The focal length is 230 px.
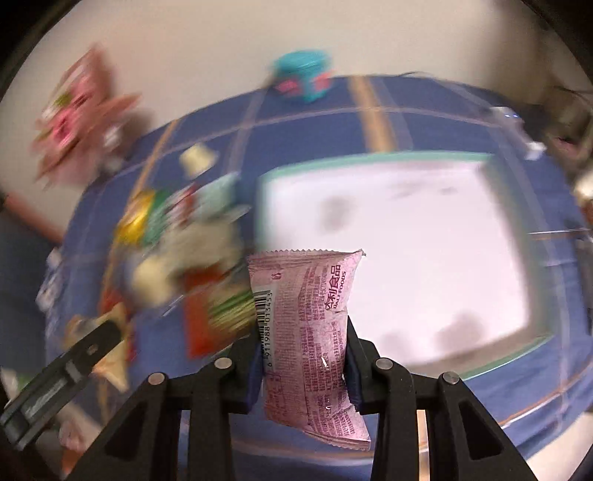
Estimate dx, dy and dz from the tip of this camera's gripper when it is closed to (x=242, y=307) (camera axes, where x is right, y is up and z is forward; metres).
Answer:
(-0.047, -0.002, 0.049)

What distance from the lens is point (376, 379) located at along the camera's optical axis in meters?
0.07

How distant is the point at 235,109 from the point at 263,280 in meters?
0.39

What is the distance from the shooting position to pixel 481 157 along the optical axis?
8.34 inches

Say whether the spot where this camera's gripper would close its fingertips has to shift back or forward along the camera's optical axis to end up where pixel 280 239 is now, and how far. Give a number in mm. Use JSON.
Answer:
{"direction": "forward", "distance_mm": 86}

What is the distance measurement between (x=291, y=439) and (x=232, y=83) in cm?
60.5

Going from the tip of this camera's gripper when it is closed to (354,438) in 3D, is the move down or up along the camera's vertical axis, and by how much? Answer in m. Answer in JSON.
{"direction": "down", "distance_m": 0.048}

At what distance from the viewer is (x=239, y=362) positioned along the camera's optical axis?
78 mm

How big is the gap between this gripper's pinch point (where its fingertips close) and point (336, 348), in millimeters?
46

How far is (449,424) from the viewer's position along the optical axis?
43 millimetres

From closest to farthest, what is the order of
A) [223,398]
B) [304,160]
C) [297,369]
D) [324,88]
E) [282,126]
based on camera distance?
[223,398]
[297,369]
[304,160]
[282,126]
[324,88]

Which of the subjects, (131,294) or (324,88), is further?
(324,88)

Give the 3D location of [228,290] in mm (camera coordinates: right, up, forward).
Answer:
(-61, -26, 188)

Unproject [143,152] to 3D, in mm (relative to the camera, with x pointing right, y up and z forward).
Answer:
(-340, 234, 366)

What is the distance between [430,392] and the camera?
0.06 m

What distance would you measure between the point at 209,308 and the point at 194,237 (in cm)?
6.9

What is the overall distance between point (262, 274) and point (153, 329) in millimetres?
198

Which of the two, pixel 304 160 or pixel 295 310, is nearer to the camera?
pixel 295 310

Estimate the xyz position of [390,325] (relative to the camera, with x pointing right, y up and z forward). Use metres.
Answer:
(0.073, -0.053, 0.170)

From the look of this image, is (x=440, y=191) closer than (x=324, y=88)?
Yes

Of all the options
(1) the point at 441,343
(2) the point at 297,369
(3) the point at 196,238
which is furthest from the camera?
(3) the point at 196,238

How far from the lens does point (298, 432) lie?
14.8 centimetres

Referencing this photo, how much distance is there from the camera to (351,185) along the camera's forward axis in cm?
22.4

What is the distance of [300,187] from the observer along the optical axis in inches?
9.25

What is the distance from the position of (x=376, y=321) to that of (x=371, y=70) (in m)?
0.47

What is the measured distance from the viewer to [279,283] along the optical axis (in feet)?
0.30

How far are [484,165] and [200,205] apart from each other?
0.35 metres
